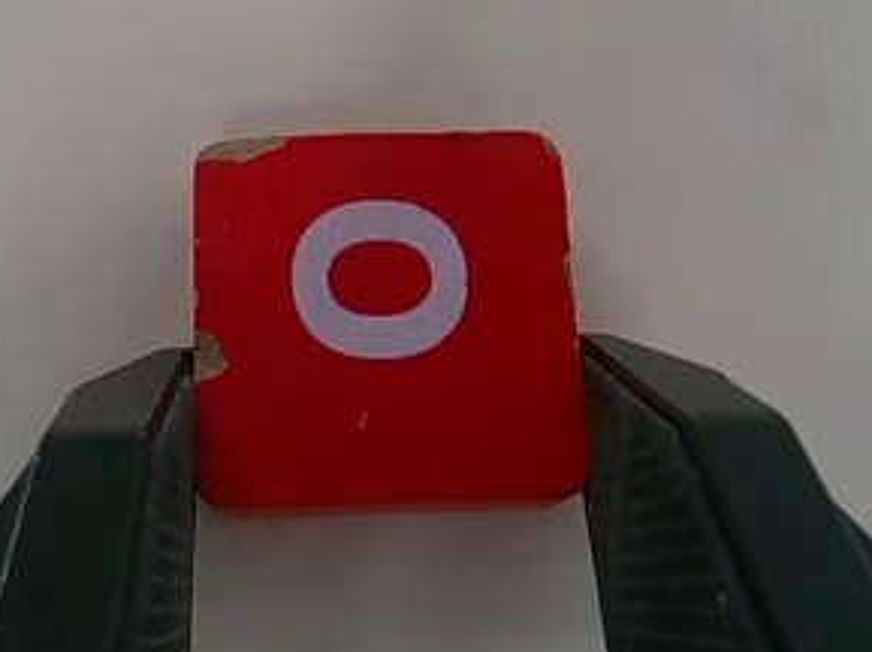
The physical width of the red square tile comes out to 1.2 inches.
